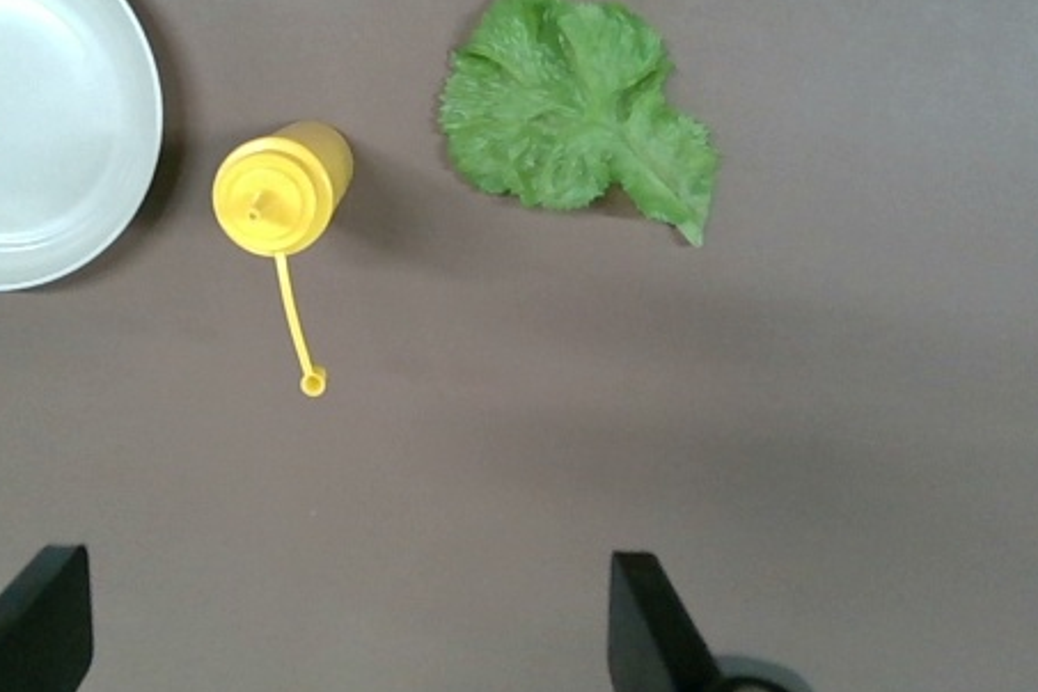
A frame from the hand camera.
Work out whether the green lettuce leaf or the yellow squeeze bottle is the more distant one.
Options: the green lettuce leaf | the yellow squeeze bottle
the green lettuce leaf
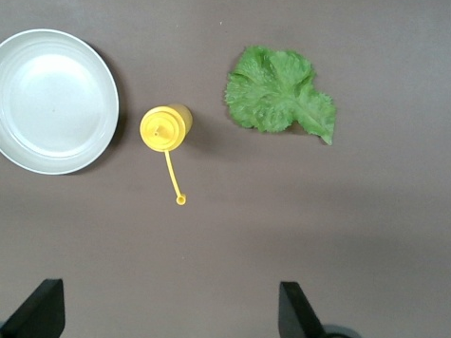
Work out whether the green lettuce leaf or the yellow squeeze bottle is the more distant one.
Options: the yellow squeeze bottle | the green lettuce leaf
the green lettuce leaf
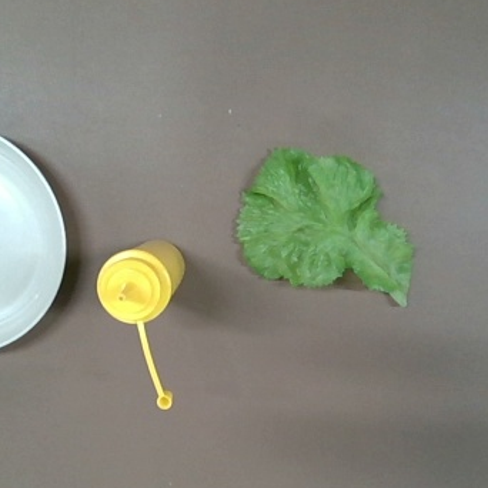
Work out whether the green lettuce leaf or the yellow squeeze bottle is the more distant one.
Options: the green lettuce leaf | the yellow squeeze bottle
the green lettuce leaf
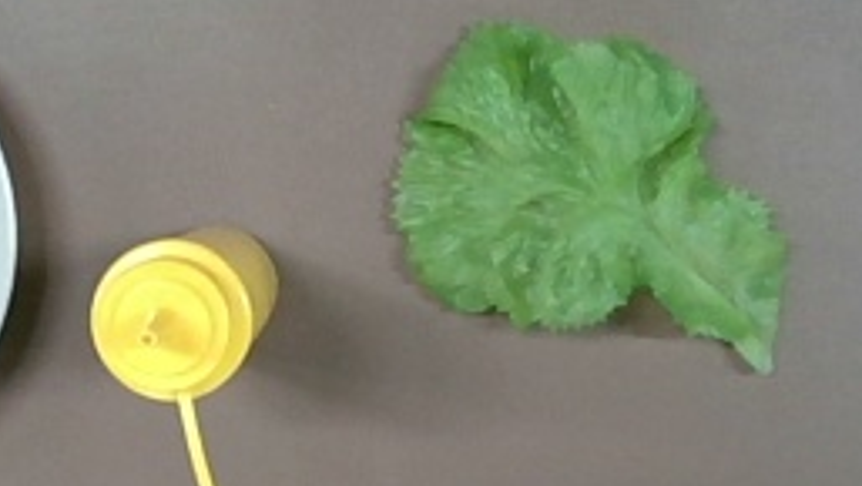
Work out whether the yellow squeeze bottle or the green lettuce leaf is the more distant one.
Options: the green lettuce leaf | the yellow squeeze bottle
the green lettuce leaf
